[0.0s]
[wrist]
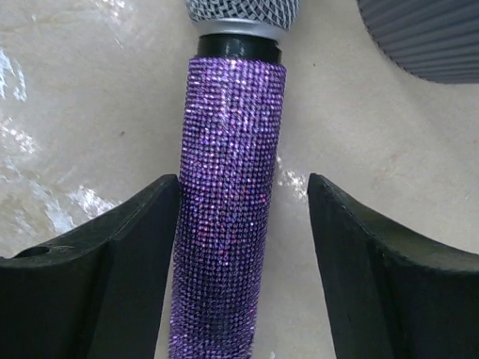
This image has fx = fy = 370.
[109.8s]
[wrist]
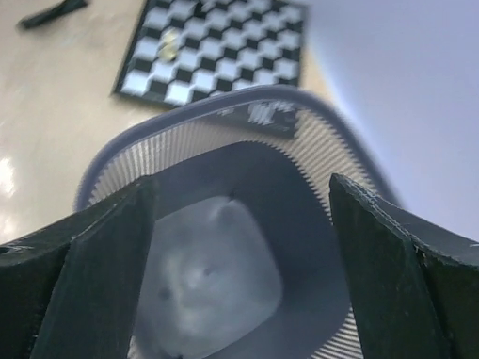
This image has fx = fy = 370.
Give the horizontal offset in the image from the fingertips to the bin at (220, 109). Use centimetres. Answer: For the bin at (220, 109): 2.2 centimetres to the left.
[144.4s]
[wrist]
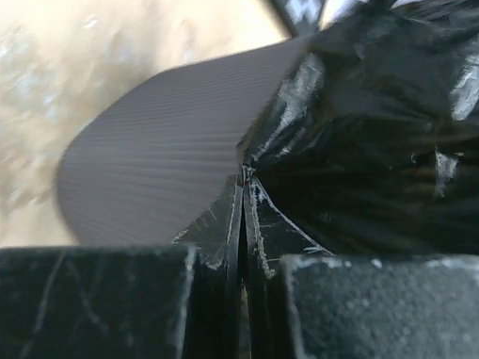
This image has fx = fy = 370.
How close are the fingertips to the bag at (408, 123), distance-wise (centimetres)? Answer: Around 7.0 centimetres, I'd say.
